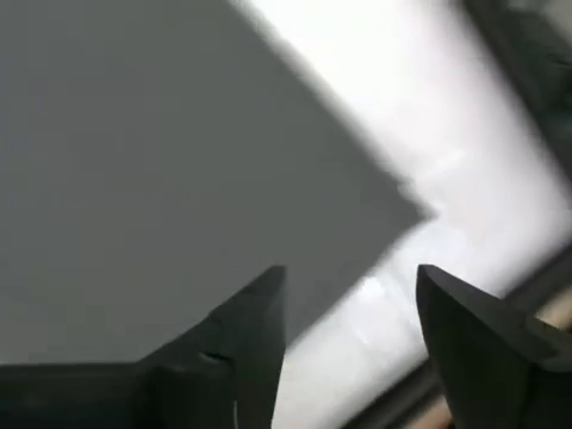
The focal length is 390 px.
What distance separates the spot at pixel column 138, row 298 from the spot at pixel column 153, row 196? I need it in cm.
6.1

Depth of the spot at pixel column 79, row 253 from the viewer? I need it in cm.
22.7

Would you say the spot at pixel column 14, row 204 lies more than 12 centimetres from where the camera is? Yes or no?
Yes.

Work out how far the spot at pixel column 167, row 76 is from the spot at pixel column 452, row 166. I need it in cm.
17.5

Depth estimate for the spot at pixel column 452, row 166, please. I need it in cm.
23.3

